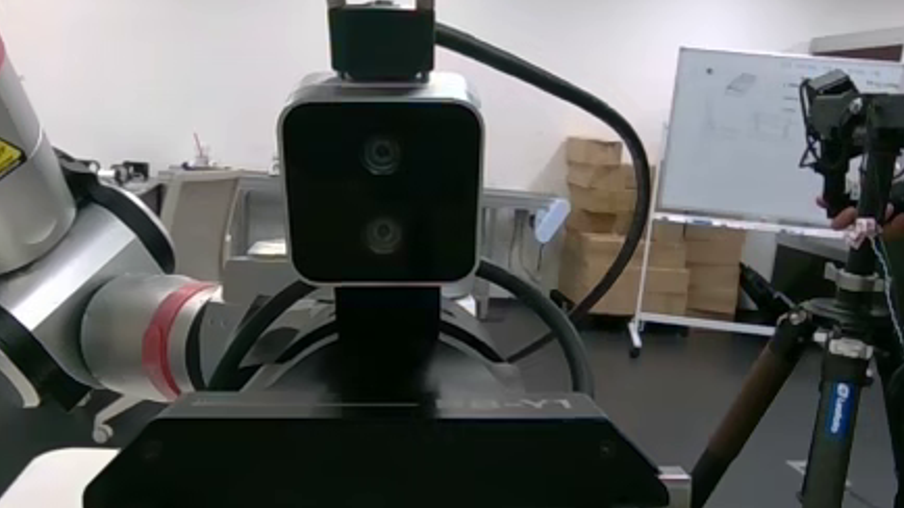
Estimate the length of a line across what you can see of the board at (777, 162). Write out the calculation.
Real size ≈ 86.9 cm
Endpoints: (771, 223), (790, 56)
Size in pixels = √((790 - 771)² + (223 - 56)²) = 168 px
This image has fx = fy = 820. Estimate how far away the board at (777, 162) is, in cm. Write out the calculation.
Depth = focal length · real size / size in pixels = 820 · 86.9 / 168 = 424.2 cm
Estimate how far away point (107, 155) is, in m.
4.90
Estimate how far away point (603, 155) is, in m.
5.05
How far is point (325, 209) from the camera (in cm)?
18.0
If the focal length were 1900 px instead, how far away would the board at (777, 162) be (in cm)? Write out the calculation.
Depth = focal length · real size / size in pixels = 1900 · 86.9 / 168 = 982.8 cm
